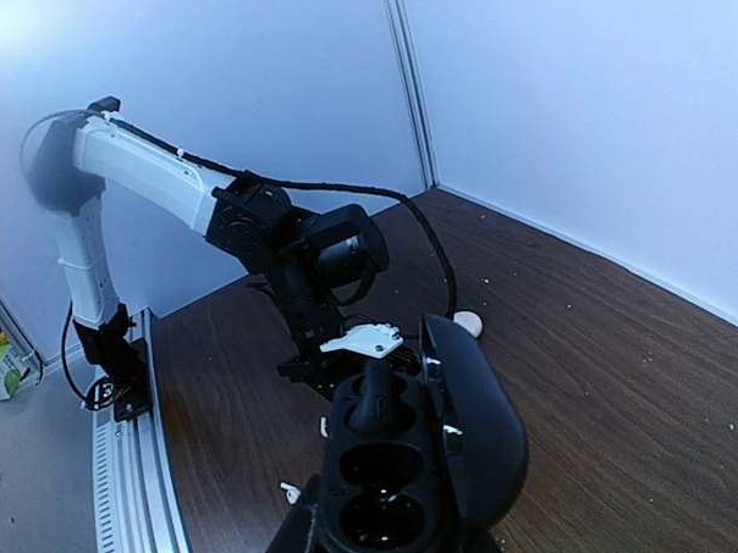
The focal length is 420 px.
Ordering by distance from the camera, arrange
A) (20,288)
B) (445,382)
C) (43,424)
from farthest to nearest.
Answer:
(20,288)
(43,424)
(445,382)

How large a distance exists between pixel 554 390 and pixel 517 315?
139 millimetres

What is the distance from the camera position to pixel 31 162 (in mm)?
341

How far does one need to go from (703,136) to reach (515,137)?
0.360 meters

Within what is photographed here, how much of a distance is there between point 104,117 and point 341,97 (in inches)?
22.23

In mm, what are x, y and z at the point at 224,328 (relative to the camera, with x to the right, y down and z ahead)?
(-246, 89, 674)

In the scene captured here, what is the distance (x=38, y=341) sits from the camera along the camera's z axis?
0.678 metres

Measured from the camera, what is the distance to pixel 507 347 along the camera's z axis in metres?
0.504

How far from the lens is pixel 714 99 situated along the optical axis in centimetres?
35.0

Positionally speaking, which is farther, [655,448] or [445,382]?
[655,448]

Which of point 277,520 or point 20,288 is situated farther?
point 20,288

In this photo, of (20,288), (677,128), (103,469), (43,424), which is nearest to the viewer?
(677,128)

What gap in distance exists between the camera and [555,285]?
57.6 cm

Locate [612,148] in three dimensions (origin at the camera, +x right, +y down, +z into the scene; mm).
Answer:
(364, -192, 526)

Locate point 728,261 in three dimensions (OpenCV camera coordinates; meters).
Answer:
(0.489, -0.019, 0.415)

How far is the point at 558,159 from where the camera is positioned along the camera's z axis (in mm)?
632

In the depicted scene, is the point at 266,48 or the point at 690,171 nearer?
the point at 690,171

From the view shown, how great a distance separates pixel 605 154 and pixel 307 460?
1.946ft

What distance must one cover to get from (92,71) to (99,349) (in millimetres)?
480

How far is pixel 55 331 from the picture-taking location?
695mm

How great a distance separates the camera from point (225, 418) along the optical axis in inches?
20.00

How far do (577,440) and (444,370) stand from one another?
0.379 metres

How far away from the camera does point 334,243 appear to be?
385 mm
